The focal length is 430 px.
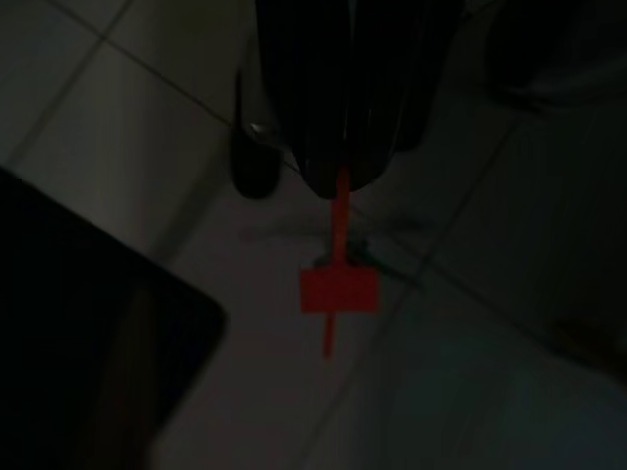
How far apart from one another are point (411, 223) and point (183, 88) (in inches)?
16.59

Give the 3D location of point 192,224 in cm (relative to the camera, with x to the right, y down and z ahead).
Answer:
(-19.0, -1.7, 67.6)

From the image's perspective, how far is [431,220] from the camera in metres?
0.728

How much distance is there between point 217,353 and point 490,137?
57.6 cm

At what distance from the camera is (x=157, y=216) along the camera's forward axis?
0.668 meters

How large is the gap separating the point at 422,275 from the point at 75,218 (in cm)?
55.9

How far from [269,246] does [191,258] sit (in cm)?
12.5

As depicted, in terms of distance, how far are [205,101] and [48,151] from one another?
249 millimetres

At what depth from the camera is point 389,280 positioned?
0.722 meters

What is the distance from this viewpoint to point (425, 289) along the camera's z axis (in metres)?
0.732

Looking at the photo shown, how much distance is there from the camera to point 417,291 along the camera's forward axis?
0.729 m

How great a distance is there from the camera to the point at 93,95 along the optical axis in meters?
0.648

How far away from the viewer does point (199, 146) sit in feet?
2.204

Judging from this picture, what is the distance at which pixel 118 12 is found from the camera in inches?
25.57

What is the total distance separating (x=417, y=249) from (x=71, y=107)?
58.8 centimetres

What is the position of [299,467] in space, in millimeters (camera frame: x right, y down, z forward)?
(-24, 390, 719)

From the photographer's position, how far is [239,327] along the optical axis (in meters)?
0.692

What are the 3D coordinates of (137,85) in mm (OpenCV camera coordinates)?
(-270, -229, 656)
